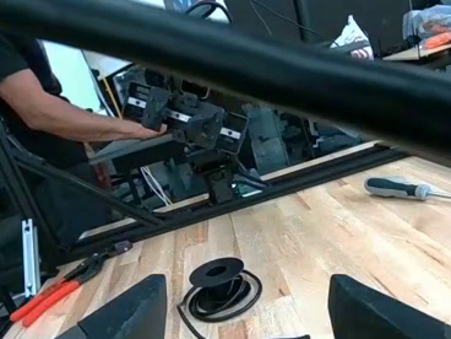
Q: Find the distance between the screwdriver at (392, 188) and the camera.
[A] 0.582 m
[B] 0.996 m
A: A
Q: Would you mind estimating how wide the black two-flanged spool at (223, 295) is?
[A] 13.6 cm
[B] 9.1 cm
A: B
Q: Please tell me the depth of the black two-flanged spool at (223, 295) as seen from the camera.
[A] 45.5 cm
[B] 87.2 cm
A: A
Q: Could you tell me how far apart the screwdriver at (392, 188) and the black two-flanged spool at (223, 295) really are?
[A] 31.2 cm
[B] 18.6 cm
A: A
